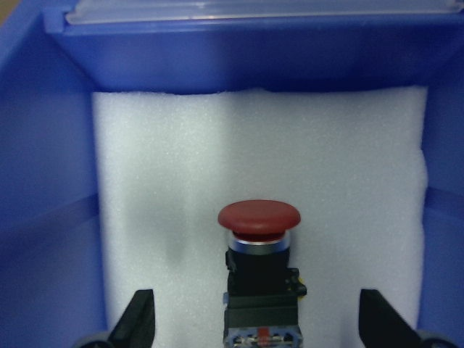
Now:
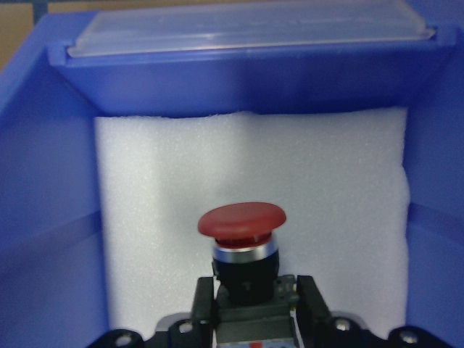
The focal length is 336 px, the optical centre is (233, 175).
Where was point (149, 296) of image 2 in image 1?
[152, 285]
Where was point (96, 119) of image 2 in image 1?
[95, 94]
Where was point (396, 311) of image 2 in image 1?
[410, 299]
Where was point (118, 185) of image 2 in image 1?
[118, 167]
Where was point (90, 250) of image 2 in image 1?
[89, 236]
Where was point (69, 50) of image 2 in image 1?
[67, 16]
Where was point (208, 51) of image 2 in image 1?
[221, 18]
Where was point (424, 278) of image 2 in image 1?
[442, 266]
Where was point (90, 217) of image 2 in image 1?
[87, 200]
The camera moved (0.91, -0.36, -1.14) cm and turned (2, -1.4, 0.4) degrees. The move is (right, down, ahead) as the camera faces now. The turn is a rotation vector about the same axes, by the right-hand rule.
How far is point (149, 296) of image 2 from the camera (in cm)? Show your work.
In image 1: (152, 285)
Lens distortion: small
Corrected for the turn = (152, 285) rotated by (-2, 1.4, -0.4) degrees = (161, 298)
Parallax in x = 161 - 149 = 12 px
Pixels from centre = 161 - 233 = -72 px
Depth = (focal length · move right - pixels from centre · move ahead) / parallax = (336 · 0.91 - (-72) · (-1.14)) / 12 = (305.76 - 82.08) / 12 = 223.68 / 12 = 18.6 cm
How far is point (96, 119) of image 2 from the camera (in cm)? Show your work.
In image 1: (95, 94)
Lens distortion: small
Corrected for the turn = (95, 94) rotated by (-2, 1.4, -0.4) degrees = (105, 108)
Parallax in y = 108 - 119 = -11 px
Pixels from centre = 108 - 175 = -67 px
Depth = (focal length · move down - pixels from centre · move ahead) / parallax = (336 · (-0.36) - (-67) · (-1.14)) / (-11) = (-120.96 - 76.38) / (-11) = -197.34 / (-11) = 17.9 cm
